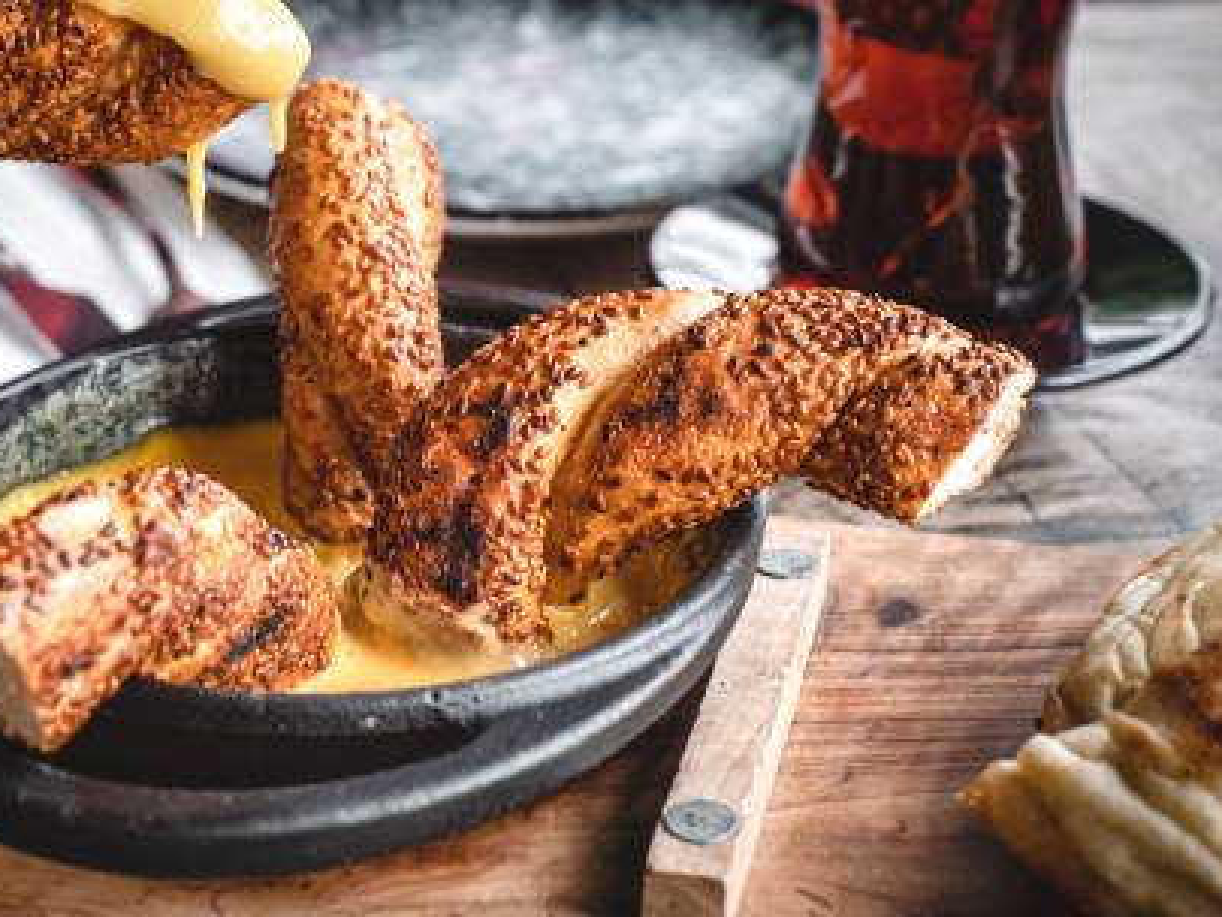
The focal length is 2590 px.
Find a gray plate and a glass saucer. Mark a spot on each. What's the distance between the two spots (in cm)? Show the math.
Gray plate: at (553, 88), depth ≈ 69.8 cm
Glass saucer: at (1120, 276), depth ≈ 58.2 cm
Offset across the image ≈ 12.8 cm
Depth offset = 69.8 − 58.2 = 11.6 cm
Distance = √(offset across the image² + depth offset²) = √(12.8² + 11.6²) = 17.3 cm
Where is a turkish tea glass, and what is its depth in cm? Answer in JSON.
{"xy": [948, 76], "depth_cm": 54.2}
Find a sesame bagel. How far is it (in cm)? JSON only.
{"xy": [668, 441], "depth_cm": 42.4}
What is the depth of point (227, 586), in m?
0.410
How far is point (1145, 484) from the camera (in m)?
0.536
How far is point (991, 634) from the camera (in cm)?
47.1
